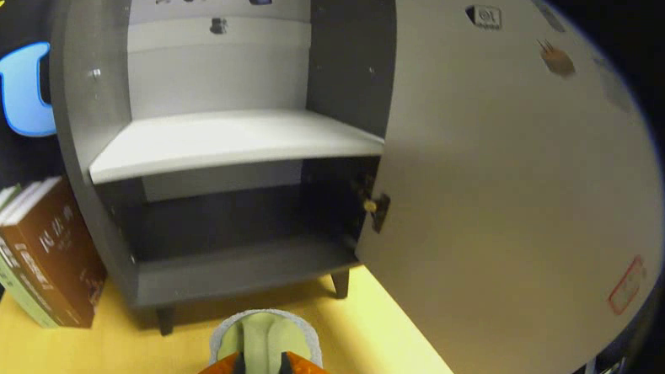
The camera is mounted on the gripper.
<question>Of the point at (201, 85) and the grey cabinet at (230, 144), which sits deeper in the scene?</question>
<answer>point at (201, 85)</answer>
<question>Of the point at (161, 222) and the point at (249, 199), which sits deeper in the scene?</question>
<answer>point at (249, 199)</answer>
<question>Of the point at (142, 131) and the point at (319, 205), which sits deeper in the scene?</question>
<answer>point at (319, 205)</answer>
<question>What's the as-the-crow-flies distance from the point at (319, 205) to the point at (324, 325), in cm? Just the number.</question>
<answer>26.5</answer>
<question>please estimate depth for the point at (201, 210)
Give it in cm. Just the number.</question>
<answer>46.4</answer>
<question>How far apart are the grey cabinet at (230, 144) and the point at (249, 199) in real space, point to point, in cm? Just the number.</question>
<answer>28.0</answer>
